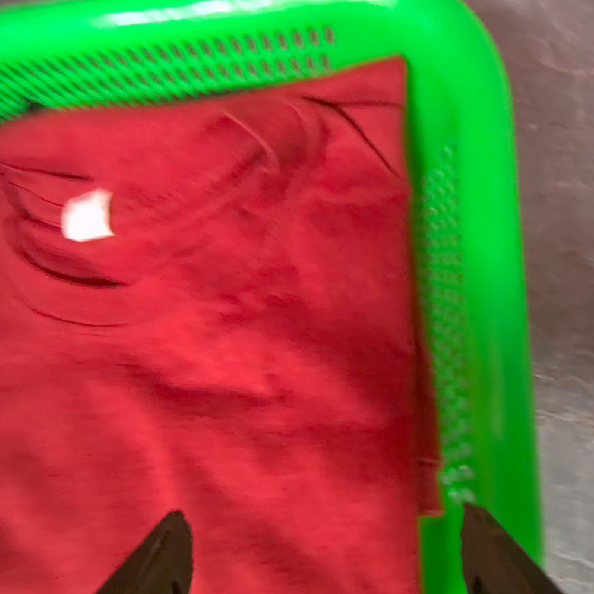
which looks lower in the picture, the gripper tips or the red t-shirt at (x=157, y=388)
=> In the picture, the gripper tips appear lower than the red t-shirt at (x=157, y=388).
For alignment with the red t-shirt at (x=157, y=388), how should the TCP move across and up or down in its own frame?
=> In gripper coordinates, pointing the fingers straight at the red t-shirt at (x=157, y=388) calls for a shift of 0.080 meters left and 0.030 meters down.
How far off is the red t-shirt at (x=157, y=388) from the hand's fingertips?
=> The distance separating the red t-shirt at (x=157, y=388) from the fingertips is 0.127 meters.
